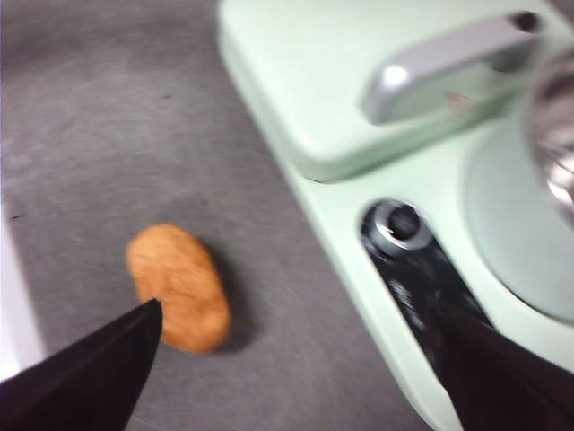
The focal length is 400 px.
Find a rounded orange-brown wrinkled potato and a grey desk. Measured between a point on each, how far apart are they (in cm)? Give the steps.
Rounded orange-brown wrinkled potato: at (178, 285), depth ≈ 25.3 cm
Grey desk: at (108, 135), depth ≈ 34.7 cm
Gap in the image plane ≈ 14.1 cm
Depth gap = 34.7 - 25.3 = 9.4 cm
Total distance = sqrt(gap in the image plane^2 + depth gap^2) = sqrt(14.1^2 + 9.4^2) = 16.9 cm
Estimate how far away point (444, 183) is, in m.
0.291
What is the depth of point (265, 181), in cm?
34.2
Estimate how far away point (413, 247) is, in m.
0.252
